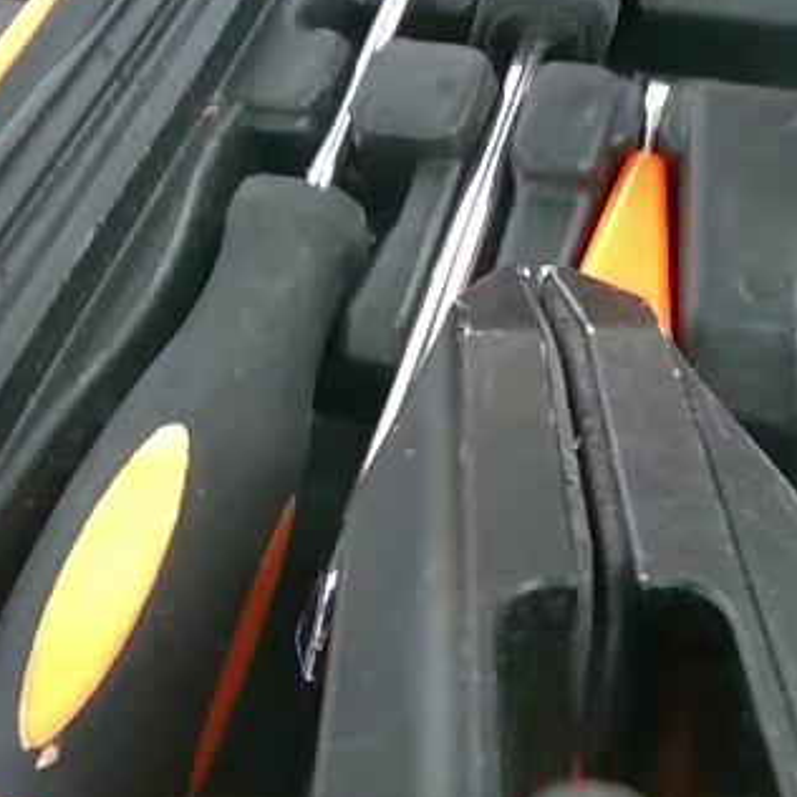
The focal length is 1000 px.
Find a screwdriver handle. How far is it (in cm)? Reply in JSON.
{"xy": [79, 737], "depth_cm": 8.5}
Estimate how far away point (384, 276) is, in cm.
12.1
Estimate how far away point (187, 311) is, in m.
0.12
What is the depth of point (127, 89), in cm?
13.2
